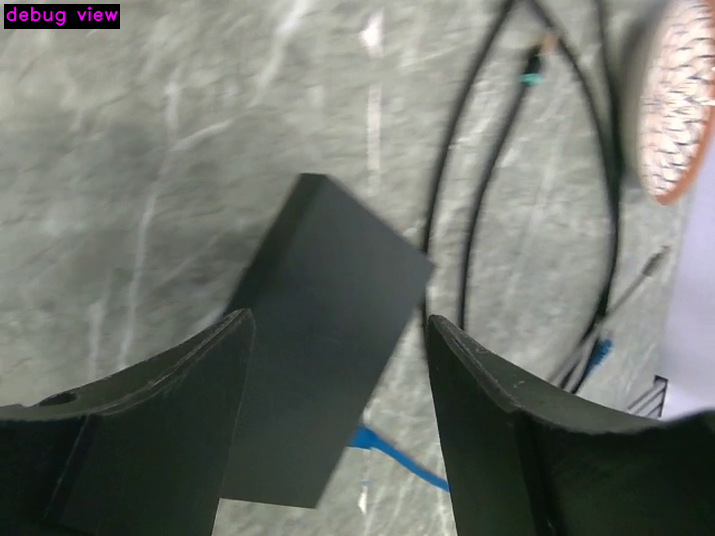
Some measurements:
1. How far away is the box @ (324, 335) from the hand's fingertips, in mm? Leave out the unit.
76
